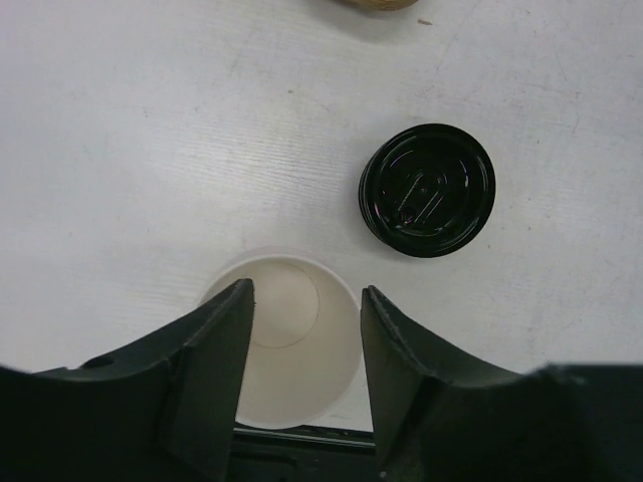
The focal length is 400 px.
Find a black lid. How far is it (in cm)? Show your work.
Pixel: (427, 185)
Opposite edges: (381, 239), (477, 142)
Size in the image = √((477 - 381)² + (239 - 142)²) = 136 px
Actual size ≈ 9.0 cm
Depth = focal length × actual size / size in the image = 400 × 9.0 / 136 = 26.5 cm
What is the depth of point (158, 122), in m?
0.305
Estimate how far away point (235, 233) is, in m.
0.316
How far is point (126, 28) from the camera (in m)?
0.298
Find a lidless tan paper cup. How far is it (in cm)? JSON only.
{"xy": [279, 394], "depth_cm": 22.7}
